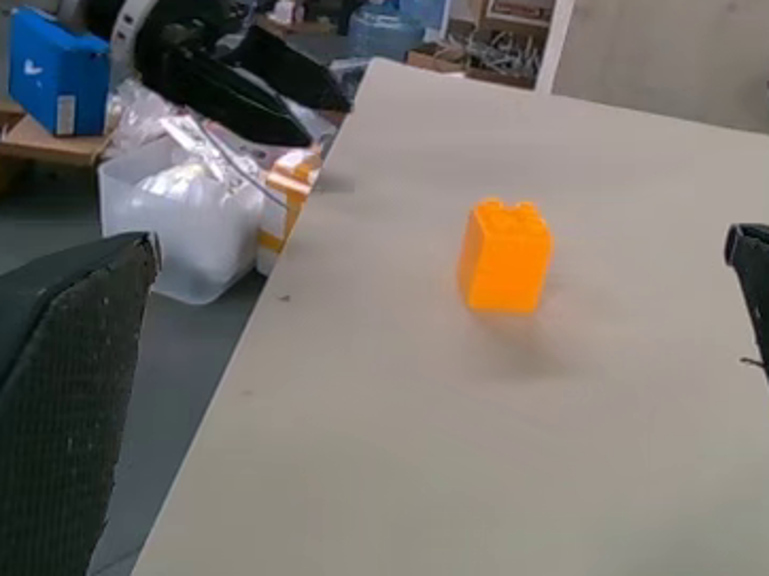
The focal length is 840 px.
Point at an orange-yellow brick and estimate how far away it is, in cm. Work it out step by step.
Location: (504, 253)
Endpoints: (501, 311), (509, 207)
Apparent span = √((509 - 501)² + (311 - 207)²) = 104 px
Physical span ≈ 4.8 cm
Depth = focal length · physical span / apparent span = 840 · 4.8 / 104 = 38.8 cm
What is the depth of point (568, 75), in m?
1.30
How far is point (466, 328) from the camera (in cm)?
36.8
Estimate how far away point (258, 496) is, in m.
0.26
